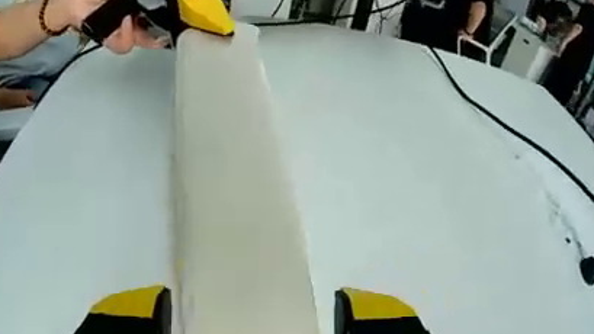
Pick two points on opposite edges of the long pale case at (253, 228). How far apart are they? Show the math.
Physical span ≈ 5.0 cm
Endpoints: (175, 240), (301, 222)
Span in pixels = sqrt((301 - 175)^2 + (240 - 222)^2) = 127 px
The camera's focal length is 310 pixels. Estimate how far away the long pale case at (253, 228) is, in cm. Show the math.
Distance = focal length * physical span / span in pixels = 310 * 5.0 / 127 = 12.2 cm
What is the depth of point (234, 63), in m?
0.173
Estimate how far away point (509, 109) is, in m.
0.406
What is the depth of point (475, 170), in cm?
26.7
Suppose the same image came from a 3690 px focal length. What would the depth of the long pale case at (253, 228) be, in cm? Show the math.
Distance = focal length * physical span / span in pixels = 3690 * 5.0 / 127 = 145.3 cm
